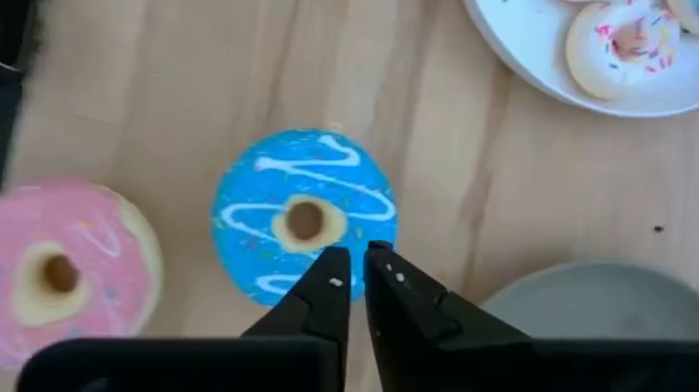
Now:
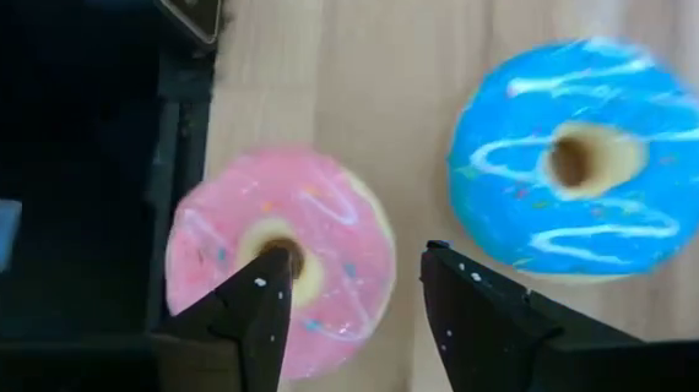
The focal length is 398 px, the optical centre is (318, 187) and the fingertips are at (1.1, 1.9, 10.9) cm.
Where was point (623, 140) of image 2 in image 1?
[335, 212]
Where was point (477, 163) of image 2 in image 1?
[225, 217]
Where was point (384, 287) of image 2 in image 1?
[141, 306]
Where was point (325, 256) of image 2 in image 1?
[92, 279]
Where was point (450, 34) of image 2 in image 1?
[242, 98]
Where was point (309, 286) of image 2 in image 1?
[78, 299]
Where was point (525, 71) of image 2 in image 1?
[273, 151]
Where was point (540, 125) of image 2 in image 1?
[275, 195]
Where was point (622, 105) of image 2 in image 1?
[335, 188]
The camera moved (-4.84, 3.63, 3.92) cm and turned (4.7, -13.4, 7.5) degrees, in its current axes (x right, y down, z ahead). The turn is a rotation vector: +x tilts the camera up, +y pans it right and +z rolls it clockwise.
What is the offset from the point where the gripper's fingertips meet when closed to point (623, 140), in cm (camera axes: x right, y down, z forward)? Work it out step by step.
Same point in image 1: (335, 212)
Lens distortion: small
With the camera's turn undone = (335, 212) rotated by (-4.7, 13.4, -7.5) degrees = (437, 238)
Disparity in x = 437 − 623 = -186 px
Pixels from centre = 437 − 318 = 119 px
Depth = (focal length × move right − pixels from centre × move ahead) ÷ disparity = (398 × (-4.84) − 119 × 3.92) ÷ (-186) = (-1926.32 − 466.48) ÷ (-186) = -2392.8 ÷ (-186) = 12.9 cm
Right of the camera = (x − centre x) × depth ÷ focal length = (623 − 318) × 12.9 ÷ 398 = 9.9 cm
Down from the camera = (y − centre y) × depth ÷ focal length = (140 − 187) × 12.9 ÷ 398 = -1.5 cm
From the fingertips = (right, down, depth) − fingertips = (9.9, -1.5, 12.9) − (1.1, 1.9, 10.9) = (8.8, -3.4, 2.0) cm
Between the fingers? no
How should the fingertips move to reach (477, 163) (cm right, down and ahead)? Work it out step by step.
Same point in image 1: (225, 217)
Lens distortion: small
With the camera's turn undone = (225, 217) rotated by (-4.7, 13.4, -7.5) degrees = (326, 255)
Disparity in x = 326 − 477 = -151 px
Pixels from centre = 326 − 318 = 8 px
Depth = (focal length × move right − pixels from centre × move ahead) ÷ disparity = (398 × (-4.84) − 8 × 3.92) ÷ (-151) = (-1926.32 − 31.36) ÷ (-151) = -1957.68 ÷ (-151) = 13.0 cm
Right of the camera = (x − centre x) × depth ÷ focal length = (477 − 318) × 13.0 ÷ 398 = 5.2 cm
Down from the camera = (y − centre y) × depth ÷ focal length = (163 − 187) × 13.0 ÷ 398 = -0.8 cm
From the fingertips = (right, down, depth) − fingertips = (5.2, -0.8, 13.0) − (1.1, 1.9, 10.9) = (4.1, -2.7, 2.1) cm
Between the fingers? no
